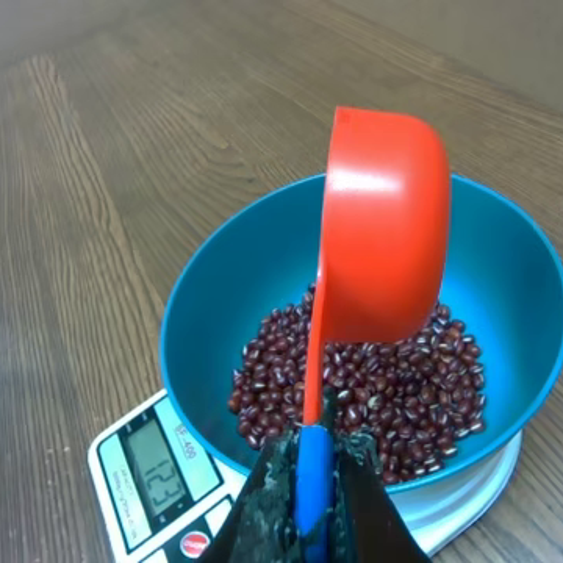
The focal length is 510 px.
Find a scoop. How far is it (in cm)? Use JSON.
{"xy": [387, 194], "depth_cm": 10.9}
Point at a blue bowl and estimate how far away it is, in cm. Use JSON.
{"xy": [247, 274], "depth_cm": 27.2}
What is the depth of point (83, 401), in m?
0.328
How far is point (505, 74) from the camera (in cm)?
48.9
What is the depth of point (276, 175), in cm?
45.9
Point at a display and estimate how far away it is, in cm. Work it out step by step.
Location: (157, 477)
Edges: (135, 475), (173, 460)
Apparent size = √((173 - 135)² + (475 - 460)²) = 41 px
Actual size ≈ 2.3 cm
Distance = focal length × actual size / apparent size = 510 × 2.3 / 41 = 28.6 cm
